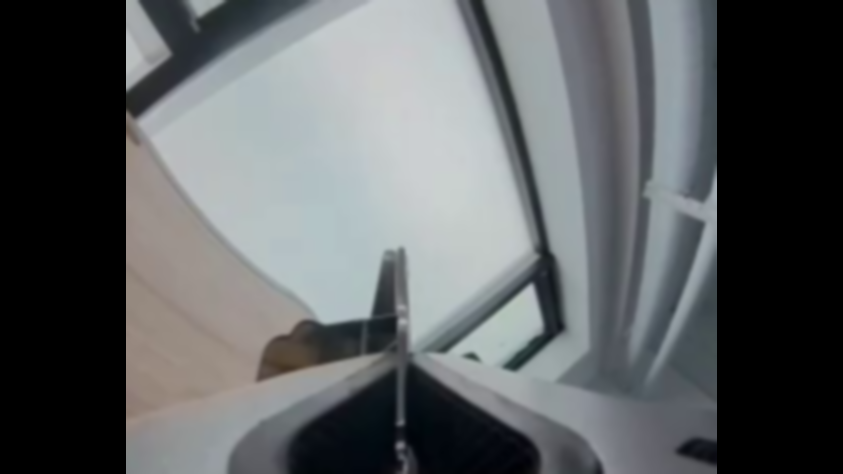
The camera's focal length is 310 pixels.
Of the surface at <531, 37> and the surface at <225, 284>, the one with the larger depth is the surface at <531, 37>.
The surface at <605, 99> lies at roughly 1.023 m from the camera.
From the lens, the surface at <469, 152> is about 1.282 m away.
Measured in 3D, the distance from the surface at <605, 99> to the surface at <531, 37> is 0.397 m.
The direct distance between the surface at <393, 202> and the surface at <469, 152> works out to 0.392 m.
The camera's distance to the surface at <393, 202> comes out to 1.221 m.
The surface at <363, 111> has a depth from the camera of 0.994 m.
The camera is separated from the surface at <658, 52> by 0.722 m.
